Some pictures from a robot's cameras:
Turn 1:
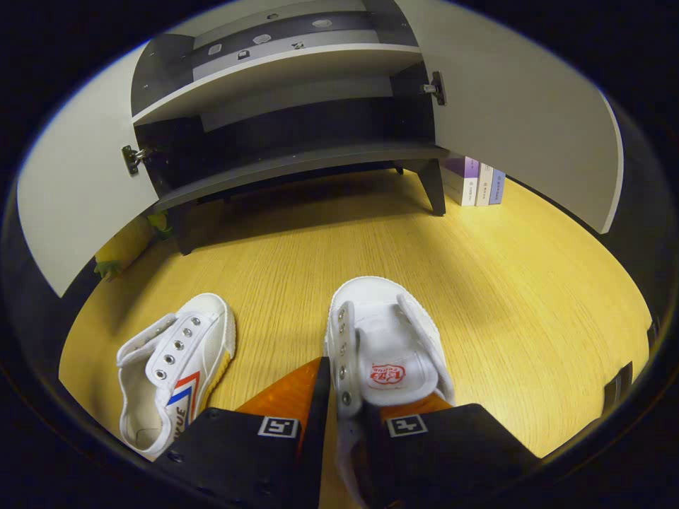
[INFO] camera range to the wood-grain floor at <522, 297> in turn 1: 19.2 centimeters
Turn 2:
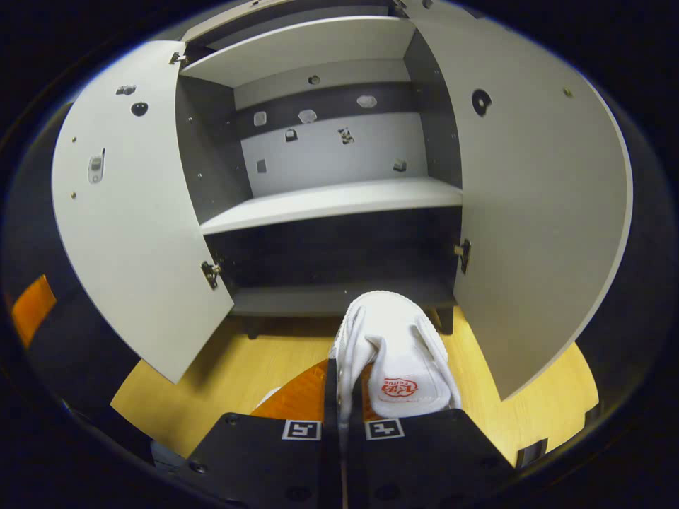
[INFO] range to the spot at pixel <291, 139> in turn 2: 52.9 centimeters
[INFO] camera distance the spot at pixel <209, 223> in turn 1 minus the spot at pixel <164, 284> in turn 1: 17.7 centimeters
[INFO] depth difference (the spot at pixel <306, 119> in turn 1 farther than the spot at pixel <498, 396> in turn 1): 36.4 centimeters
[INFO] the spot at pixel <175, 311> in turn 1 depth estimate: 25.9 centimeters
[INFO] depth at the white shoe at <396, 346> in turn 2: 11.8 centimeters
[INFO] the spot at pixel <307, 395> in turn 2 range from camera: 8.8 centimeters
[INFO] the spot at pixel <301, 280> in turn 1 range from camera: 27.8 centimeters
